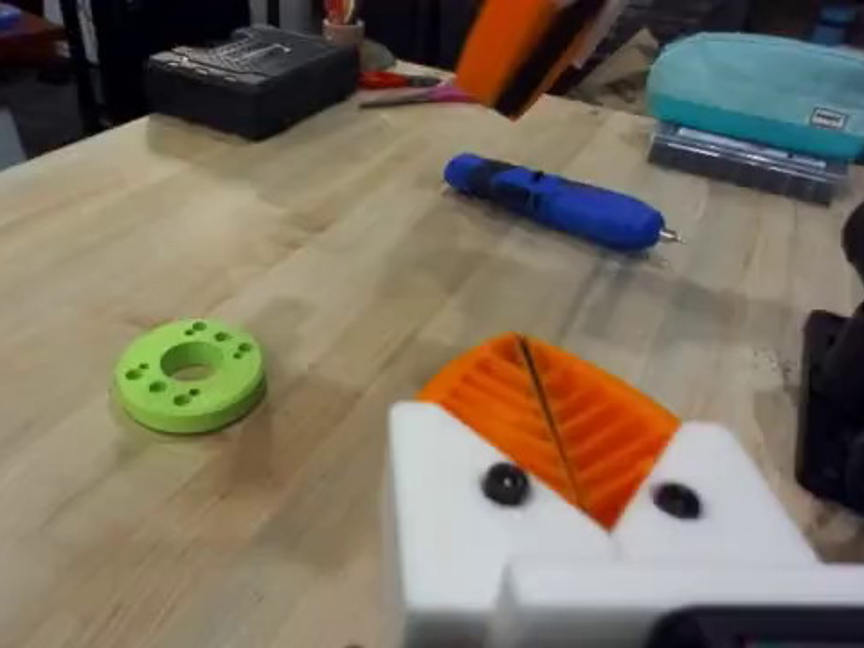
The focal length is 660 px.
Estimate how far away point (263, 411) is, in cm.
40.3
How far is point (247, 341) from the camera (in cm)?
42.1
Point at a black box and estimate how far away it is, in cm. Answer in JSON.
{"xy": [247, 72], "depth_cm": 73.0}
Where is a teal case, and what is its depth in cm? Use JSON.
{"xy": [771, 90], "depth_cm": 69.5}
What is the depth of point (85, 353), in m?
0.43
